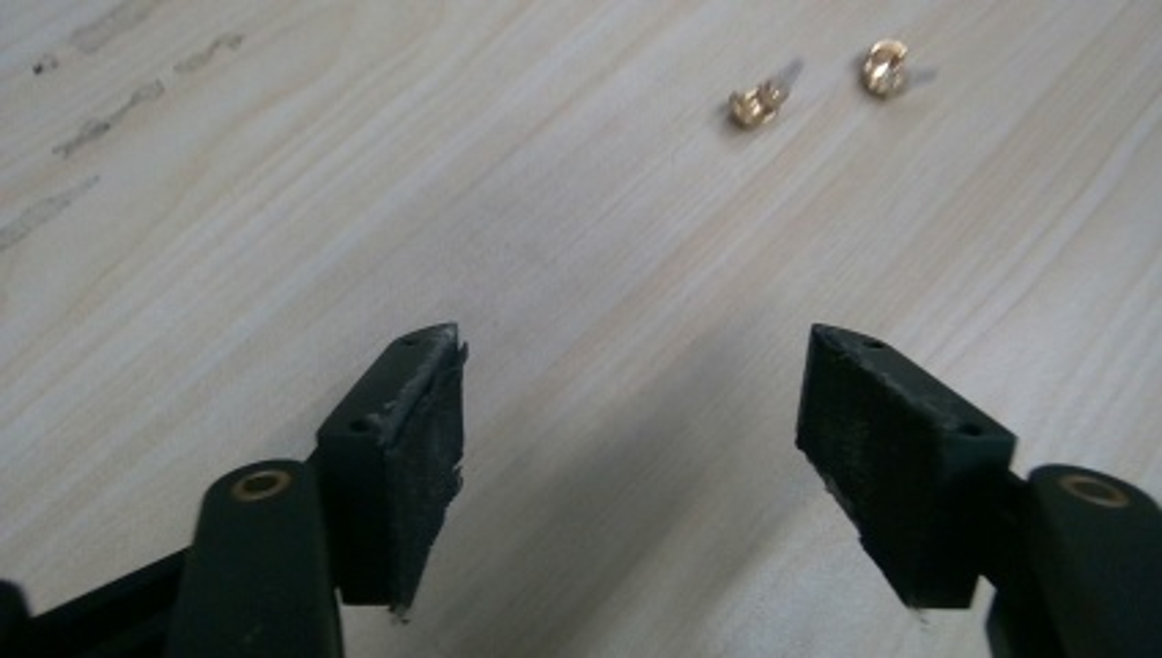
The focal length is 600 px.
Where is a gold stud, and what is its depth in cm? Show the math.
Position in the image: (886, 75)
Edge pixels: (883, 39), (883, 97)
Span in the image = 97 − 39 = 58 px
Real span ≈ 1.5 cm
Distance = focal length × real span / span in the image = 600 × 1.5 / 58 = 15.5 cm
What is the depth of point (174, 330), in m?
0.13
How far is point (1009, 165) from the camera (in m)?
0.15
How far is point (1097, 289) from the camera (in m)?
0.14
